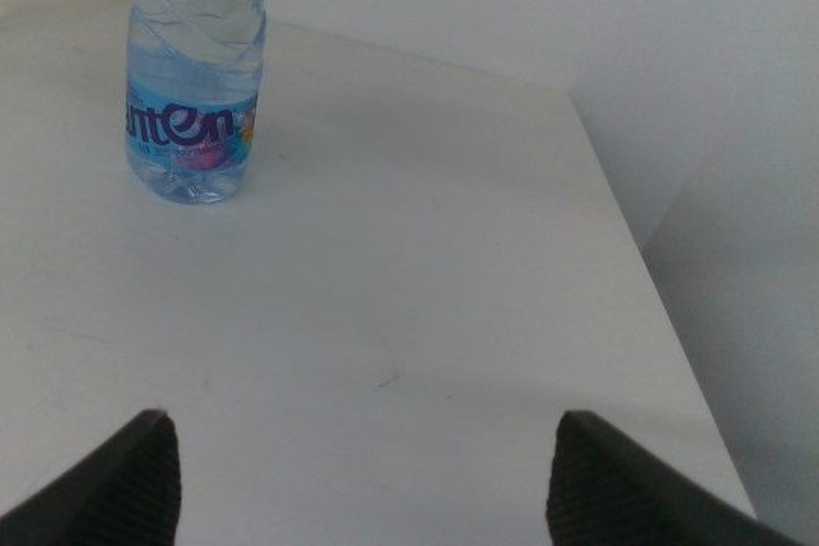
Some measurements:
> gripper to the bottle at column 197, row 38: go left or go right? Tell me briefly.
From the hand's current position, the bottle at column 197, row 38 is to the left.
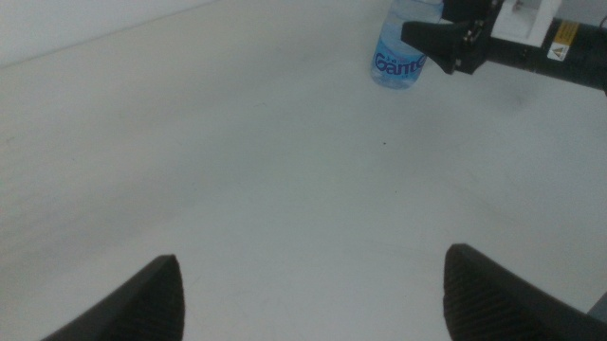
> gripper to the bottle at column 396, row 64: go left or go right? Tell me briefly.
From the hand's current position, the bottle at column 396, row 64 is to the right.
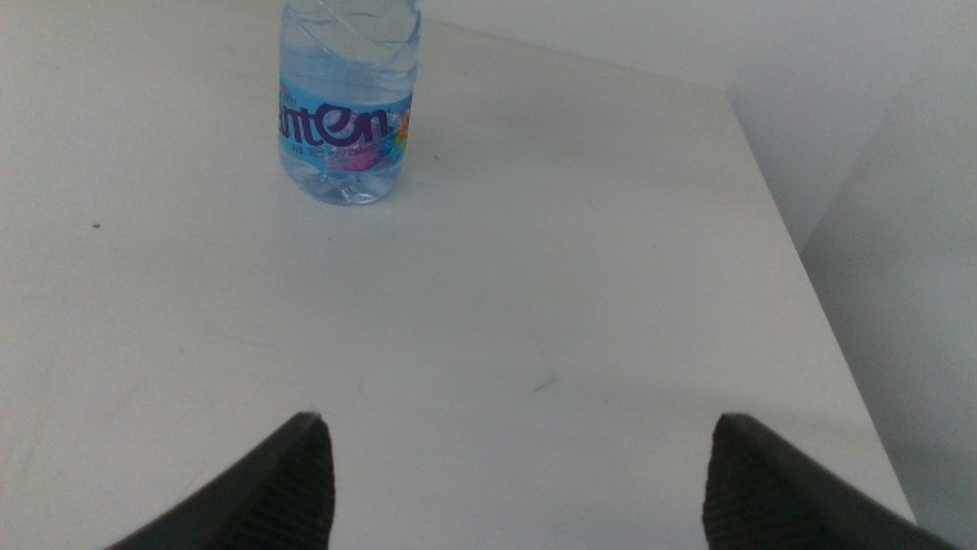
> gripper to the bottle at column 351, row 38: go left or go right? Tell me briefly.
From the hand's current position, the bottle at column 351, row 38 is to the left.
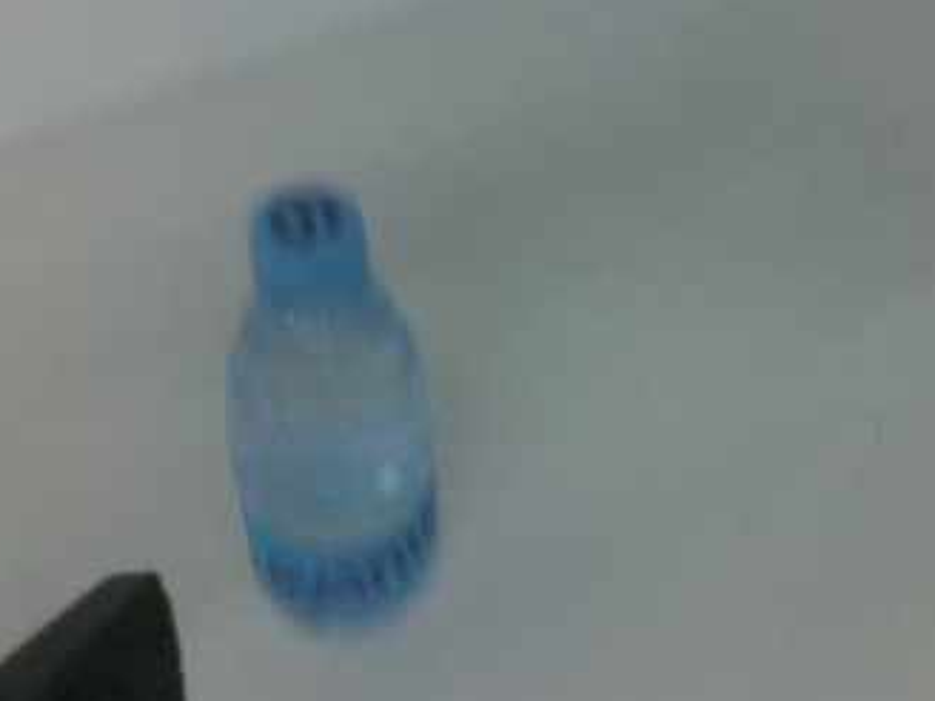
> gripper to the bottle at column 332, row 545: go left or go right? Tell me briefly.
From the hand's current position, the bottle at column 332, row 545 is to the left.
